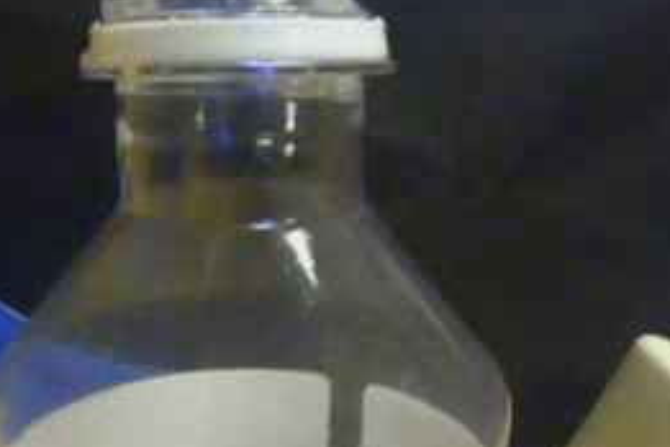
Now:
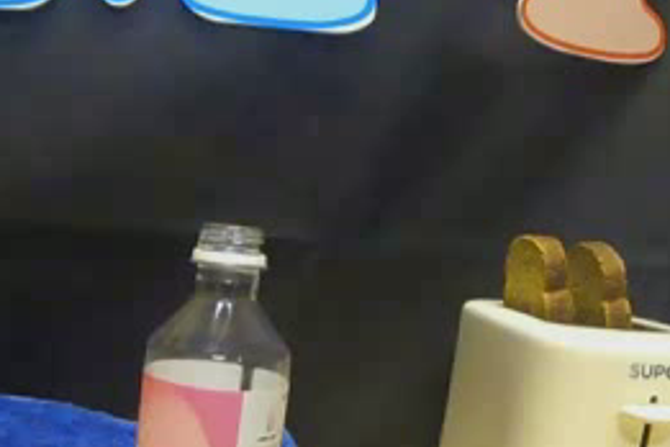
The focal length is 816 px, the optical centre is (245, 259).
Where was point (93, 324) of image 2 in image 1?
[60, 206]
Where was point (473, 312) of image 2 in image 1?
[662, 365]
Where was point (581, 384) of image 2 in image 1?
out of view
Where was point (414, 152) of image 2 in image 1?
[632, 82]
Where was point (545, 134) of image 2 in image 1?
out of view
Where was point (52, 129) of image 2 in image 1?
out of view
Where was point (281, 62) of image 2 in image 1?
out of view
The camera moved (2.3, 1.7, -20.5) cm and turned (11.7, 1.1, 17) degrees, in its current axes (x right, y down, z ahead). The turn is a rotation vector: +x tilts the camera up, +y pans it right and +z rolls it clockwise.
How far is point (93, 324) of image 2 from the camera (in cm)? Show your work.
Same point in image 1: (60, 206)
Lens distortion: too large to triangulate
Depth by eye ≈ 53.2 cm
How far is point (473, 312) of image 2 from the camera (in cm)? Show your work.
Same point in image 1: (662, 365)
Lens distortion: too large to triangulate
Depth by eye ≈ 45.7 cm
